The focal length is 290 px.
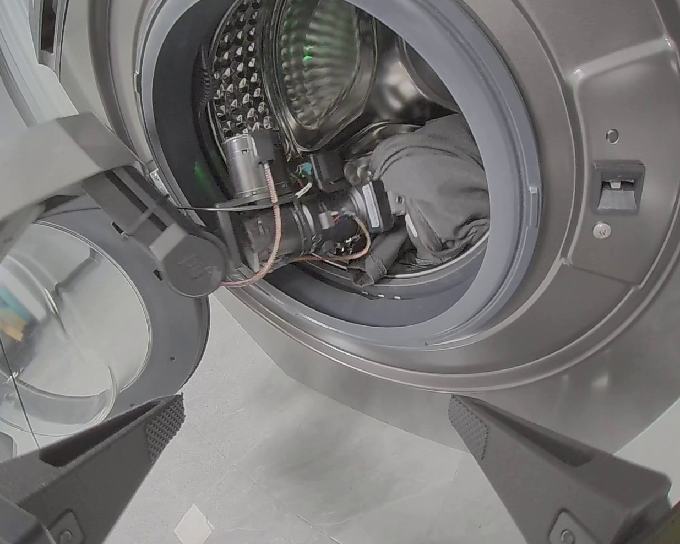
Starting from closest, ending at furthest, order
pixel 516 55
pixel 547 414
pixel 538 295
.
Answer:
pixel 516 55 → pixel 538 295 → pixel 547 414

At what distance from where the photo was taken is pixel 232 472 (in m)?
0.53

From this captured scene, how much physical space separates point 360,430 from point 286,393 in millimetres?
209

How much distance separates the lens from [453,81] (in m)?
0.09

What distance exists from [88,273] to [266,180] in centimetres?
26.3

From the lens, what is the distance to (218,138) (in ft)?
0.96

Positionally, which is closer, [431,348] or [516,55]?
[516,55]

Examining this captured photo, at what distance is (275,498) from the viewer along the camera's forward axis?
0.46 meters

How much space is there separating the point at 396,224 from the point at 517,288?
0.17 m

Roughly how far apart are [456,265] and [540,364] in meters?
0.11

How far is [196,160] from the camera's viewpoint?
26.7 cm

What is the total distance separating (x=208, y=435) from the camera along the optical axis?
0.62 metres

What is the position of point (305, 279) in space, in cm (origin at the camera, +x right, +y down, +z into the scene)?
(-4.3, 1.0, 35.7)

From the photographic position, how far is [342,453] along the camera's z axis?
1.630 ft

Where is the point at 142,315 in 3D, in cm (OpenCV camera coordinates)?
(-26.1, 6.1, 32.7)

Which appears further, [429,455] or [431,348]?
[429,455]

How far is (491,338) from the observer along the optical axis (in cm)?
19.0

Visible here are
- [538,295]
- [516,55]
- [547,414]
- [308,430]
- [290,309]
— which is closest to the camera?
[516,55]

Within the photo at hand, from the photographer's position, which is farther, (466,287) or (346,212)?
(346,212)

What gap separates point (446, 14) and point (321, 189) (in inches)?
8.23

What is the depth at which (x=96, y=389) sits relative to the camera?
346 mm

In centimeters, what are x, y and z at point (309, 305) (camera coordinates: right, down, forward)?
(-3.6, 3.9, 33.3)

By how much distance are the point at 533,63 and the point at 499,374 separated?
8.54 inches
